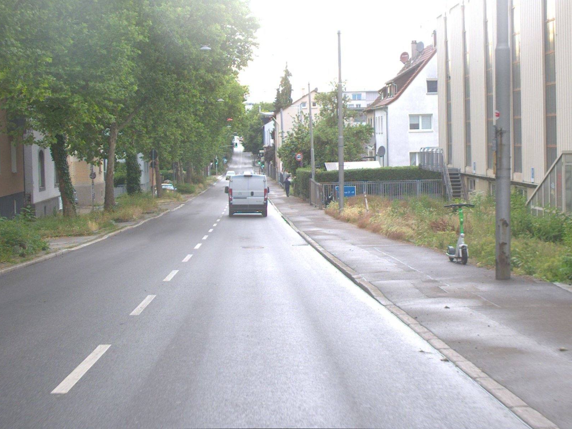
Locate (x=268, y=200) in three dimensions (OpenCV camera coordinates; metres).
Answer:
(-0.92, -0.74, 63.37)

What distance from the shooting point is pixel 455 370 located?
10.6m

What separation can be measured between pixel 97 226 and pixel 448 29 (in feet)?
119

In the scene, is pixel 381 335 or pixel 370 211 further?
pixel 370 211

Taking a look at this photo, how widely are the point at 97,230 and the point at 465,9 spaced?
105ft

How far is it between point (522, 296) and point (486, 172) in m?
45.3

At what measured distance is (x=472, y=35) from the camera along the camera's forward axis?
64.8 metres

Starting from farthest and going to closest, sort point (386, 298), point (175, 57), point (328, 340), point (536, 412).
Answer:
point (175, 57), point (386, 298), point (328, 340), point (536, 412)

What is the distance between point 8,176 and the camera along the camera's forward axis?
2225 inches

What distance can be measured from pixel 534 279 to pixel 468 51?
160 feet

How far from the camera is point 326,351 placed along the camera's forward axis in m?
11.9

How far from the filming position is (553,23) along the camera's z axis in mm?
47169

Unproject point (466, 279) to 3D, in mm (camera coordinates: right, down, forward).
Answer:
(2899, 1027, 19701)

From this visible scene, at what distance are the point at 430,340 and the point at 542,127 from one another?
124ft

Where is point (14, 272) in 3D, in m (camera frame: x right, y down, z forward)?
(-5.25, 1.11, 23.68)

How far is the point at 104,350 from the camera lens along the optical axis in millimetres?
12006

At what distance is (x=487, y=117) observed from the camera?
61.1m

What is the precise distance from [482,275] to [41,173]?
50.0 meters

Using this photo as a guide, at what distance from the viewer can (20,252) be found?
2660 centimetres

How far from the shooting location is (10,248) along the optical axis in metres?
25.6

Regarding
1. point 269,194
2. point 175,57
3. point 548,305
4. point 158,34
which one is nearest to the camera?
point 548,305

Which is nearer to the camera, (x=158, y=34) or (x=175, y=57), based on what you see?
(x=158, y=34)

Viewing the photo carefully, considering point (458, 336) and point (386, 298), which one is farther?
point (386, 298)
